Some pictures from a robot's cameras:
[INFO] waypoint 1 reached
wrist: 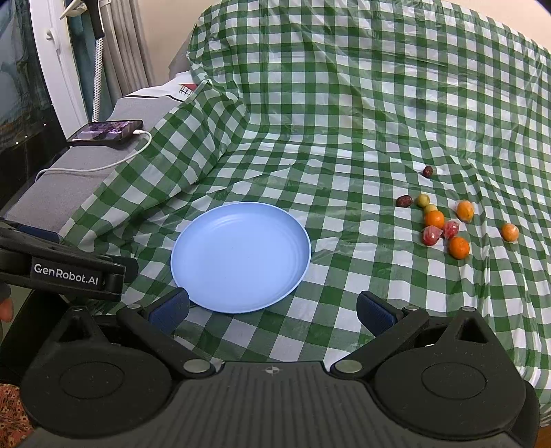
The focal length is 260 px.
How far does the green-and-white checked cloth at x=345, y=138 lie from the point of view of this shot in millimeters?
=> approx. 586 mm
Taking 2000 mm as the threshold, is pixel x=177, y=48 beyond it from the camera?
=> no
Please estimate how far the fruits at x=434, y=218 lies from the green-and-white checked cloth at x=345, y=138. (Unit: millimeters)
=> approx. 312 mm
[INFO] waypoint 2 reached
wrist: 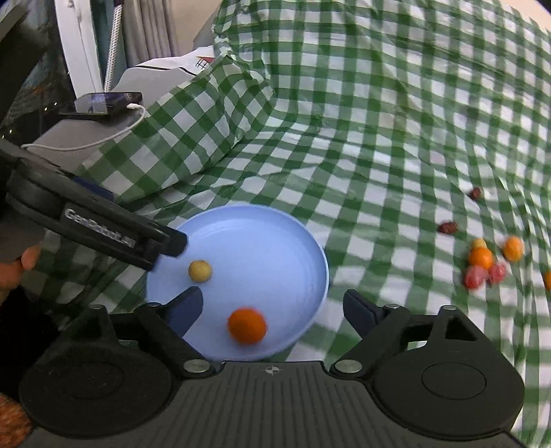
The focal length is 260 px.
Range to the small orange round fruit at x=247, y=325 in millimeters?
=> approx. 219 mm
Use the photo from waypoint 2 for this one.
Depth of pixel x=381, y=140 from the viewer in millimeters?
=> approx. 472 mm
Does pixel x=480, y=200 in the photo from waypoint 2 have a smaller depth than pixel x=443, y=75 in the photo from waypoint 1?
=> yes
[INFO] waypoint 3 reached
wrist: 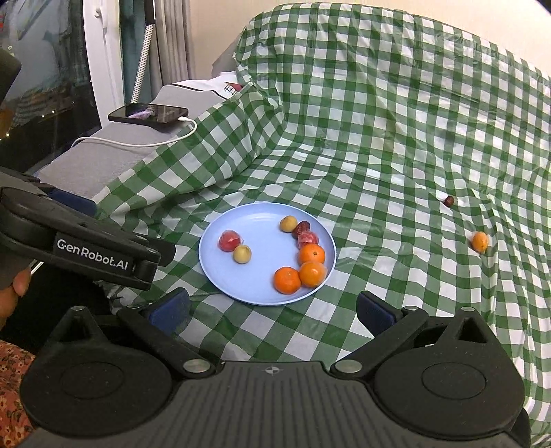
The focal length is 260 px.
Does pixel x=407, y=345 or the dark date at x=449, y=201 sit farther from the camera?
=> the dark date at x=449, y=201
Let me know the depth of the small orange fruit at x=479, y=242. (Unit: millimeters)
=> approx. 385 mm
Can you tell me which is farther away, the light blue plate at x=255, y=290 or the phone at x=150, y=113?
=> the phone
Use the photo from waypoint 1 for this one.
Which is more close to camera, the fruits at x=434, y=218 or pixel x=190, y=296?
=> pixel x=190, y=296
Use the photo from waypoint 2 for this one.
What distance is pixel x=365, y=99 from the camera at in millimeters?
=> approx. 478 mm
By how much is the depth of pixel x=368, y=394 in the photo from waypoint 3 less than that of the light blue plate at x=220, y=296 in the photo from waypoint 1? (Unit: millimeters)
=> 282 mm
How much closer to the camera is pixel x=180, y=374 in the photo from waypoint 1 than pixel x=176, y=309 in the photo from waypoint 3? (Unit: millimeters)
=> 58 mm
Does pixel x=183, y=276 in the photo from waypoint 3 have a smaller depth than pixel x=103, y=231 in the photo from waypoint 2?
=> no
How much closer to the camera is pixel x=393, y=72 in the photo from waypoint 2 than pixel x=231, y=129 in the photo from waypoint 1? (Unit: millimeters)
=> 192 mm
